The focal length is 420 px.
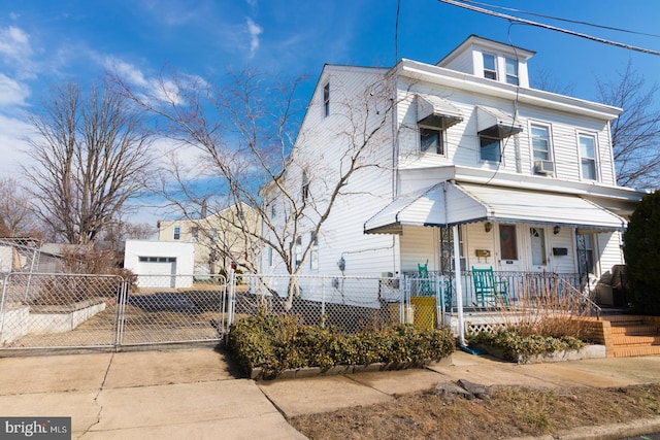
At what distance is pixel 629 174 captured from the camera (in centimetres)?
2289

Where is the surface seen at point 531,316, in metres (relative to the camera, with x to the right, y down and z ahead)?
(4.38, 2.11, 9.03)

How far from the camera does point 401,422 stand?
14.5ft

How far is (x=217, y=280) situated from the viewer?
432 inches

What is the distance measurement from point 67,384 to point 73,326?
528 centimetres

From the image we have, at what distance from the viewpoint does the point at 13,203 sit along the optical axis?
36531 mm

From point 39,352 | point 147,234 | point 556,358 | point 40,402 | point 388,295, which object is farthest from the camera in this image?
point 147,234

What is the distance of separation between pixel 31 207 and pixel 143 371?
25.1 metres

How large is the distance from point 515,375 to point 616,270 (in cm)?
888

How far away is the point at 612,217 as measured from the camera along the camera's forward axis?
1151 centimetres

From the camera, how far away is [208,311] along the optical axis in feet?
43.9

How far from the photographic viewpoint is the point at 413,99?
12305 mm

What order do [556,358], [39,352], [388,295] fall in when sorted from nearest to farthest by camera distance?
[39,352], [556,358], [388,295]

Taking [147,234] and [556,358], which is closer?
[556,358]

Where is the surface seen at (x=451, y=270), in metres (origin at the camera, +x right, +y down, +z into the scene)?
(3.14, 1.31, 10.76)

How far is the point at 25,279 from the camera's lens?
10.3 m

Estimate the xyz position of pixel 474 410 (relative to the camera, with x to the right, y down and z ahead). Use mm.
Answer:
(1691, 2226, 4852)

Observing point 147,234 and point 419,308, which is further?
point 147,234

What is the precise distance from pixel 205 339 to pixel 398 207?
5435 millimetres

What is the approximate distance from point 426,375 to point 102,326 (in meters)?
8.27

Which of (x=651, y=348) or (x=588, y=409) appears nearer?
(x=588, y=409)

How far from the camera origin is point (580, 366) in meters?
7.87

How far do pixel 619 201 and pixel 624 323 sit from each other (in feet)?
15.6
